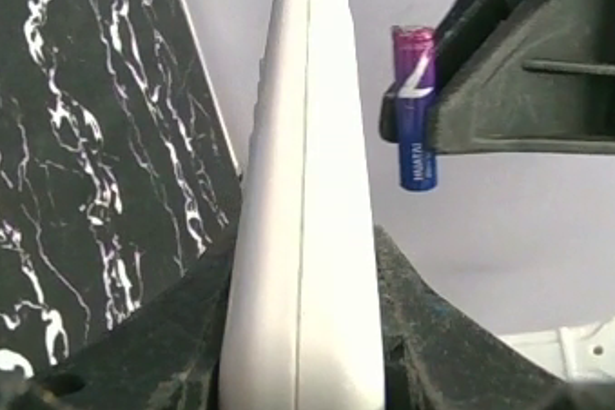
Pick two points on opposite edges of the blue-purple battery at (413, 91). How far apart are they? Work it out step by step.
Physical span ≈ 4.2 cm
Opposite edges: (413, 27), (415, 191)
Span in the image = √((415 - 413)² + (191 - 27)²) = 164 px
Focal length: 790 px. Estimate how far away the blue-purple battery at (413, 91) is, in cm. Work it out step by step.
Depth = focal length × physical span / span in the image = 790 × 4.2 / 164 = 20.2 cm
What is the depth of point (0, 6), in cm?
48.8
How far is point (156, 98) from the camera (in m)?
0.659
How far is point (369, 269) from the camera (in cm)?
8.9
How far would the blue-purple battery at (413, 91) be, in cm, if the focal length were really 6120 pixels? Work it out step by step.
Depth = focal length × physical span / span in the image = 6120 × 4.2 / 164 = 156.7 cm
